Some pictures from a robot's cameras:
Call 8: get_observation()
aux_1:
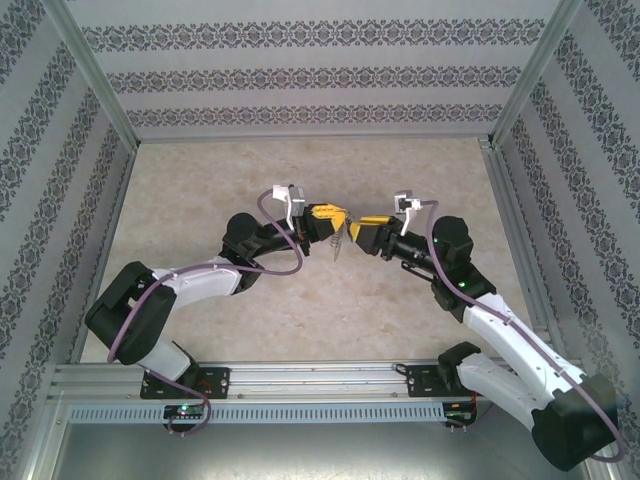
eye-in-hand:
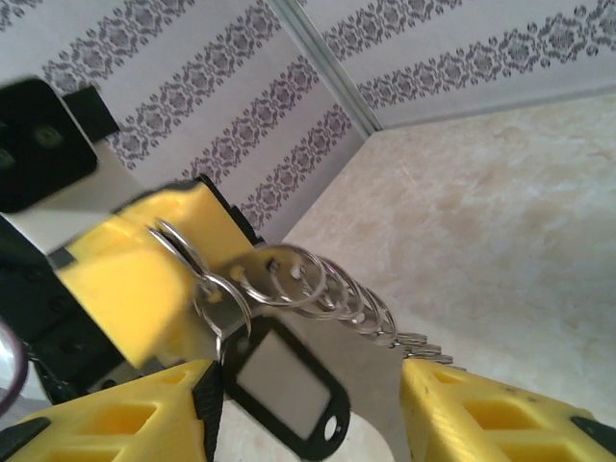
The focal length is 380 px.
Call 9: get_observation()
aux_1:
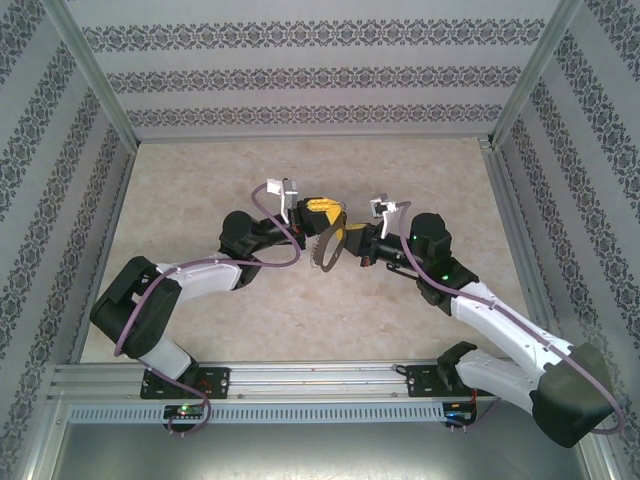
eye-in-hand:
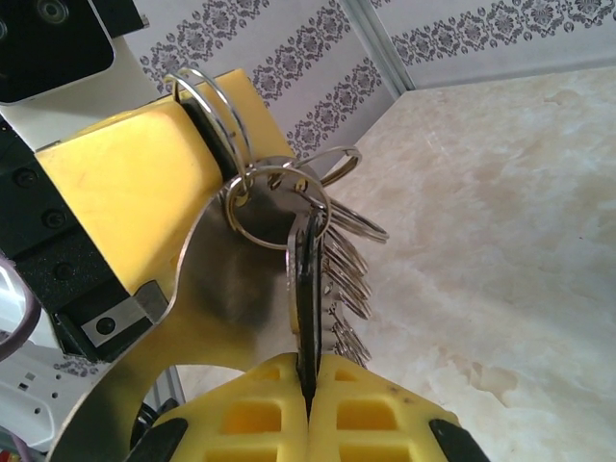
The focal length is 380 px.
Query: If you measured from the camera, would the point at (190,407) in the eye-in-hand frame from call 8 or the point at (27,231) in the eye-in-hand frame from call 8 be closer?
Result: point at (190,407) in the eye-in-hand frame from call 8
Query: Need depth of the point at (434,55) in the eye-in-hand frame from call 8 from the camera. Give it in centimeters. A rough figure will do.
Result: 66
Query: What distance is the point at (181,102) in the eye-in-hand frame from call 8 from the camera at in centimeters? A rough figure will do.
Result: 72
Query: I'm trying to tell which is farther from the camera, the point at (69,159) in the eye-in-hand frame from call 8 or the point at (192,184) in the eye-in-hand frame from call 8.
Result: point at (69,159) in the eye-in-hand frame from call 8
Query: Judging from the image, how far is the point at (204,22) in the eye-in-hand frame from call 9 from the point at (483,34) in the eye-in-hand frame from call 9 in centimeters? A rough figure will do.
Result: 48
